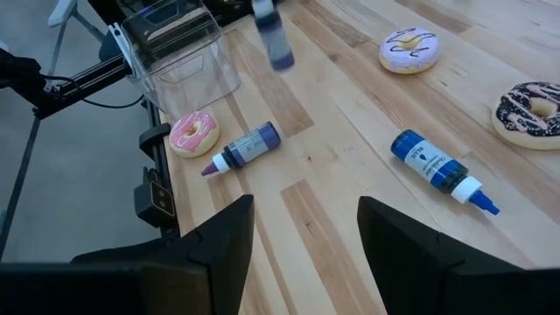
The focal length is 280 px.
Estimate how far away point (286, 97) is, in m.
0.467
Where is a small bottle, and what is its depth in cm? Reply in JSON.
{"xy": [442, 171], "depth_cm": 28.9}
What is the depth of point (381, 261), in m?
0.086
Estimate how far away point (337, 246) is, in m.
0.308
